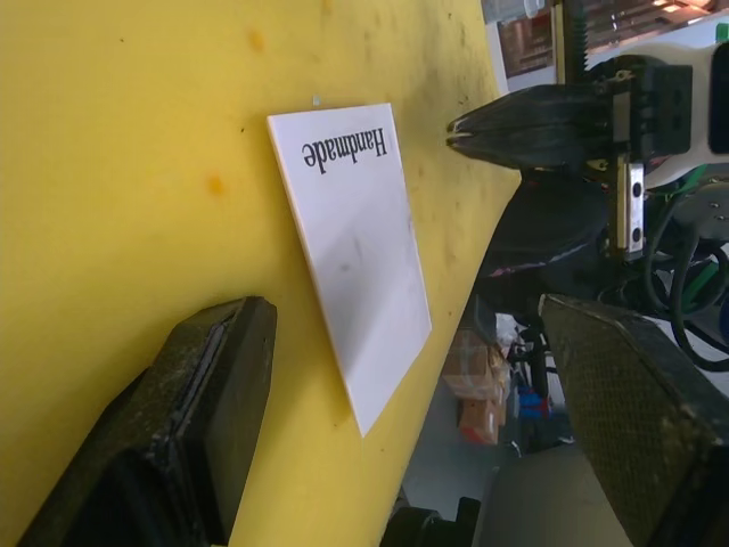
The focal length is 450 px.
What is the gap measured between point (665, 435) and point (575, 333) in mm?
28

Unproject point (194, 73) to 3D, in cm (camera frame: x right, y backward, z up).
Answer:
(-3.3, -8.7, 3.9)

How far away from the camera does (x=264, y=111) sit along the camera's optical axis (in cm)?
10.5

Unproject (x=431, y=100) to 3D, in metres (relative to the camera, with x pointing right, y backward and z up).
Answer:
(0.033, -0.220, 0.084)

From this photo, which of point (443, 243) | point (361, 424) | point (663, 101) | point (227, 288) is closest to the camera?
point (227, 288)

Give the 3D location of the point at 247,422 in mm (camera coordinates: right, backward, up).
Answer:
(-20, -76, -25)

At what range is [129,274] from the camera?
7.2 cm

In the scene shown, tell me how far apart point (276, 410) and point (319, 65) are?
0.096m

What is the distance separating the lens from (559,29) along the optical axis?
199mm

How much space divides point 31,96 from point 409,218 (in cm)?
11.7

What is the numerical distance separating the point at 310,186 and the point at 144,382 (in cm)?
5.9

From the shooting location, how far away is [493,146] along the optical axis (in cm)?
16.5

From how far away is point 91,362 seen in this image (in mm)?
66

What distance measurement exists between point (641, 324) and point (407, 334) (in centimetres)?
8.7

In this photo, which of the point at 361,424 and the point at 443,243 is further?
the point at 443,243

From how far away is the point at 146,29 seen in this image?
0.078m

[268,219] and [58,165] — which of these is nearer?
[58,165]

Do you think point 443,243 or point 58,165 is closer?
point 58,165

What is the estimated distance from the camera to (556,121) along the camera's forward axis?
0.562 feet

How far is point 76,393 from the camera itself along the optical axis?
0.064 meters

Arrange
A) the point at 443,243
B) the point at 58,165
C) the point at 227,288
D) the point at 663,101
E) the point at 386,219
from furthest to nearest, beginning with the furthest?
1. the point at 443,243
2. the point at 663,101
3. the point at 386,219
4. the point at 227,288
5. the point at 58,165

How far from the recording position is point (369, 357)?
0.127 metres

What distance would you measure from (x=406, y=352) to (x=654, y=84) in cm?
14.2
